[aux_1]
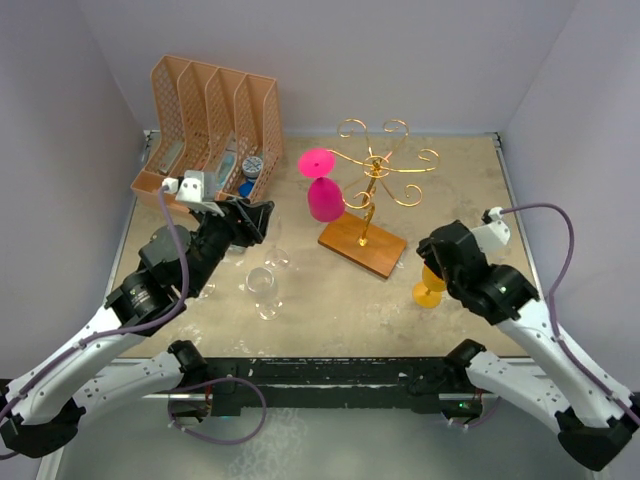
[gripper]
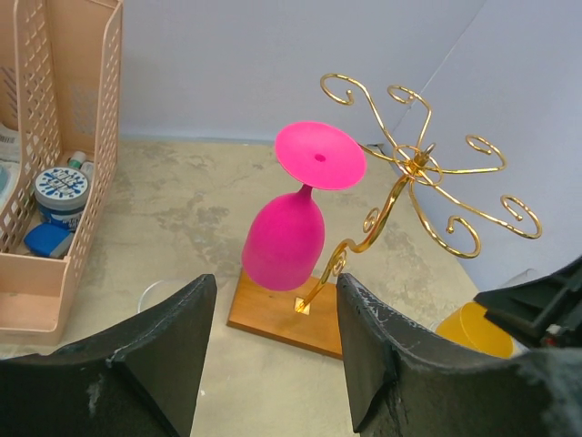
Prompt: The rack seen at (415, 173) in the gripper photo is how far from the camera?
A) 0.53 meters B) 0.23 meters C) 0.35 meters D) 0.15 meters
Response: C

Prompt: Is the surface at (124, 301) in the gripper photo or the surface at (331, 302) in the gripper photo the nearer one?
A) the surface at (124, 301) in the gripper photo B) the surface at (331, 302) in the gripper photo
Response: A

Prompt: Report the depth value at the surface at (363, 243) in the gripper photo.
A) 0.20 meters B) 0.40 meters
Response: B

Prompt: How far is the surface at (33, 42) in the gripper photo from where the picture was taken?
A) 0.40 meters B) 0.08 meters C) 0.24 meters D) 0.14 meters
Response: A

